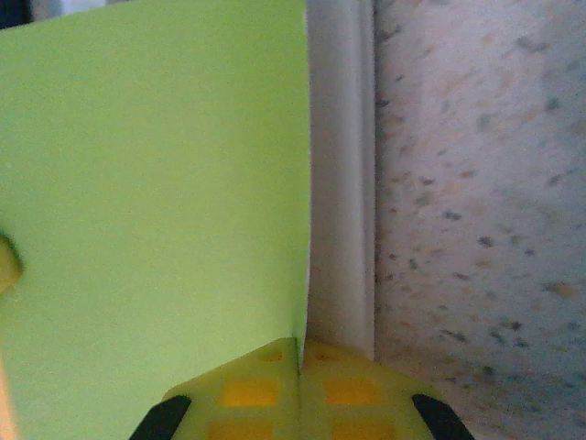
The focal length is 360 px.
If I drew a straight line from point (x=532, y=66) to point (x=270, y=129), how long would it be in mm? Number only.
51

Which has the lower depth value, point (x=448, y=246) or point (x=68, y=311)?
point (x=448, y=246)

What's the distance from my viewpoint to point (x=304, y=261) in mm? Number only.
87

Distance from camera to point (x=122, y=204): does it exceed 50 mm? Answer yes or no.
Yes.

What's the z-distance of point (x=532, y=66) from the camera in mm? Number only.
56

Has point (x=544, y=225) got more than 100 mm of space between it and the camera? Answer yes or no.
No.

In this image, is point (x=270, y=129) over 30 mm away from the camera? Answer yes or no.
Yes.

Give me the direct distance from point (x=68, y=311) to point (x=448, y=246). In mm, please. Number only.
123

